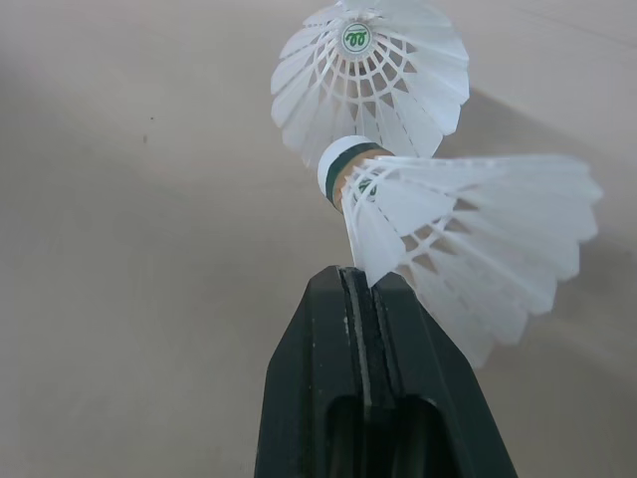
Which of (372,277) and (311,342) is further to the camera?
(372,277)

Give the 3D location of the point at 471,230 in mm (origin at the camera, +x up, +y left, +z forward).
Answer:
(3, -41, 105)

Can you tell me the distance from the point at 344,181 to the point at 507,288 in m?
0.05

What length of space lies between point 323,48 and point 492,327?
12.4 centimetres

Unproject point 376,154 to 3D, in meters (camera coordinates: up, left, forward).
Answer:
(0.026, -0.018, 0.119)

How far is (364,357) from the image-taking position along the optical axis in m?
0.06

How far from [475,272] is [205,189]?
0.11m

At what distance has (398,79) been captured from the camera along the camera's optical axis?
0.520 ft

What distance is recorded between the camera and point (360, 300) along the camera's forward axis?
2.86 inches

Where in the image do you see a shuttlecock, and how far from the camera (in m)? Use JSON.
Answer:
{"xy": [469, 239], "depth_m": 0.105}

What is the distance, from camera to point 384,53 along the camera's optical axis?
0.16m

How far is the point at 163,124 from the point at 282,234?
0.272 ft

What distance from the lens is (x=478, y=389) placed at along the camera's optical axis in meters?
0.06

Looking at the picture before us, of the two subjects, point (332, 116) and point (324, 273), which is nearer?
point (324, 273)

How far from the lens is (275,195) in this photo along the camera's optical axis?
15.7 centimetres

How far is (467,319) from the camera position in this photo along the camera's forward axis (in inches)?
4.24

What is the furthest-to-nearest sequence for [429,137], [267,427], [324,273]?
[429,137]
[324,273]
[267,427]

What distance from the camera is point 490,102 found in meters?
0.17
